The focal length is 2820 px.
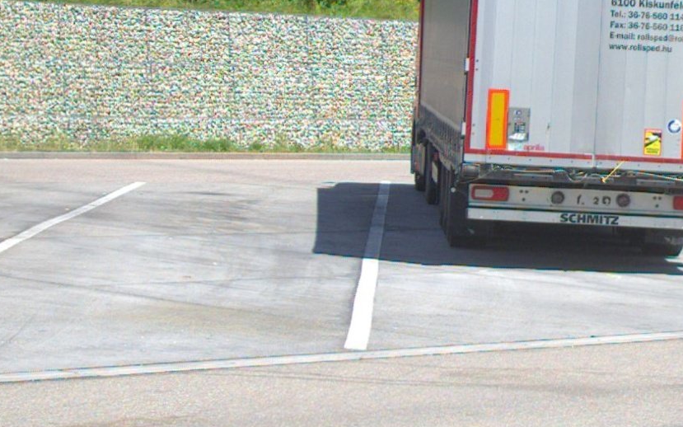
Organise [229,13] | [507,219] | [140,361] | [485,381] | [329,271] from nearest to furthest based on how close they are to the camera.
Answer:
1. [485,381]
2. [140,361]
3. [329,271]
4. [507,219]
5. [229,13]

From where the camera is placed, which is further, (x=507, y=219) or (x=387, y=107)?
(x=387, y=107)

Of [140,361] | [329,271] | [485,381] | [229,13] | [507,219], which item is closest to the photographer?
[485,381]

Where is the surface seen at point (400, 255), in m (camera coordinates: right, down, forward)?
(0.58, 0.41, 27.55)

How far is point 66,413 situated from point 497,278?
38.2 ft

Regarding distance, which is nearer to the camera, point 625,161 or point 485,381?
point 485,381

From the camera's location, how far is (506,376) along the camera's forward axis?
17142 mm

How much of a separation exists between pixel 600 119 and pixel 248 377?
10437 mm

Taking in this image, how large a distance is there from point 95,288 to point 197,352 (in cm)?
415

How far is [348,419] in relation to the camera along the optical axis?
14380 mm

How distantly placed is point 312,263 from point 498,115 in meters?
2.33

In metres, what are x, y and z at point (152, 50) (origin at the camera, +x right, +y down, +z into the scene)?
(-3.44, -2.94, 51.59)

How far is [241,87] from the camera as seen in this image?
5294 cm

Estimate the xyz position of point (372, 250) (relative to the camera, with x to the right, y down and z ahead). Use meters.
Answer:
(0.31, 0.37, 28.10)

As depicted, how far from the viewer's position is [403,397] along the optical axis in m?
15.6

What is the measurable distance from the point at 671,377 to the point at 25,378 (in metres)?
3.90

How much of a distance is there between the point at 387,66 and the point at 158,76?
5811 millimetres

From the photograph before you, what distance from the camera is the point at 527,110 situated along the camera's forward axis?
87.2 ft

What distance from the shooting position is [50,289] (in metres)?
22.5

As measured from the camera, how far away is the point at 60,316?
2040 cm

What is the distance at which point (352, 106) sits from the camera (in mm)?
54795

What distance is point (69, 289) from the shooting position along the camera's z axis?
22584 millimetres

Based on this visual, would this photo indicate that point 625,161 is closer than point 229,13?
Yes
